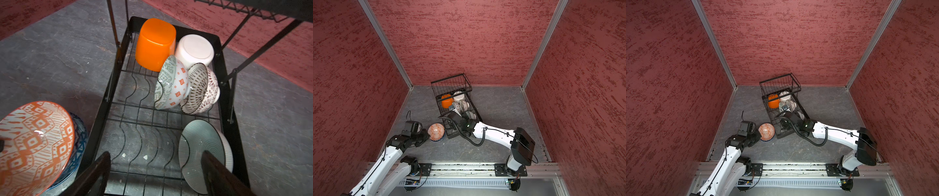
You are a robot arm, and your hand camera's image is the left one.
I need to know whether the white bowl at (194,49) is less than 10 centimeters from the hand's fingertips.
no
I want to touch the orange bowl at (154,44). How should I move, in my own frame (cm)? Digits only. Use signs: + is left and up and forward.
[-0.2, +7.1, +21.4]
